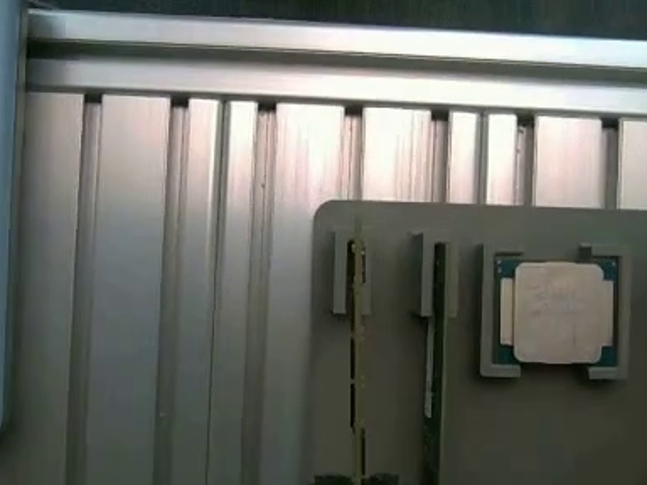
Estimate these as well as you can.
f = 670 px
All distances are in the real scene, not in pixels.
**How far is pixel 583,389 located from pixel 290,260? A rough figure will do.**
around 144 mm

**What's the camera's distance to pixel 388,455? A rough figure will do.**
around 291 mm

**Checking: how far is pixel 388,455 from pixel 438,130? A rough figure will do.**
around 150 mm

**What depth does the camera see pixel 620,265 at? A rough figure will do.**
around 287 mm

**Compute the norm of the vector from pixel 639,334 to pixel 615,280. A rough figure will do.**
around 30 mm

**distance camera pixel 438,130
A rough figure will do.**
around 312 mm

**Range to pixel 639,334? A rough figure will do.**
around 296 mm

